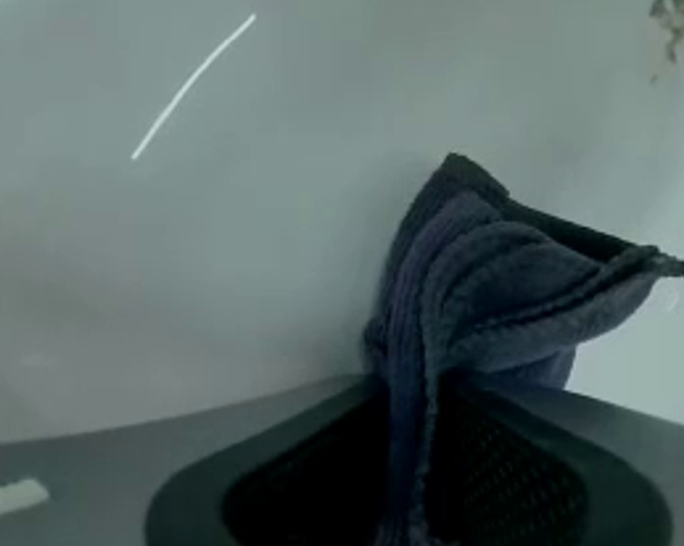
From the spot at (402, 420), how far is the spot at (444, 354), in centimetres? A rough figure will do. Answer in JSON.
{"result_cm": 2}
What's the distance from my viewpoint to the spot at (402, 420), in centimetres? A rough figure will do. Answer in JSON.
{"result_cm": 11}
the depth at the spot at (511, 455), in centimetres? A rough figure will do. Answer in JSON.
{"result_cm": 8}
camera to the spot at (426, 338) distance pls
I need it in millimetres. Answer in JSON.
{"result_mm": 105}
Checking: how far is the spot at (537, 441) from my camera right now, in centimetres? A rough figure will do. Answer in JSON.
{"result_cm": 7}
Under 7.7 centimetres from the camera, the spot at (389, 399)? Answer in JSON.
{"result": false}
